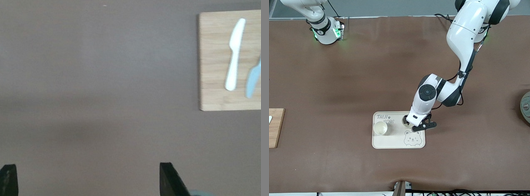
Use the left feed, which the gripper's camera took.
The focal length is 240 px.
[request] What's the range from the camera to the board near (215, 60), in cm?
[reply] 60.0
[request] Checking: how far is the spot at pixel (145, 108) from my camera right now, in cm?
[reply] 62.0
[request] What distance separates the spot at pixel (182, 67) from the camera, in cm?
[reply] 61.2
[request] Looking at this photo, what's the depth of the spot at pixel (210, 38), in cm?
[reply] 59.3
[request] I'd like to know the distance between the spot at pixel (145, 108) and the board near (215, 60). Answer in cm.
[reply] 20.5
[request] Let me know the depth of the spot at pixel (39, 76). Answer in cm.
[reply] 59.6
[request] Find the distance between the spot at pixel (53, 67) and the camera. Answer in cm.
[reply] 59.5
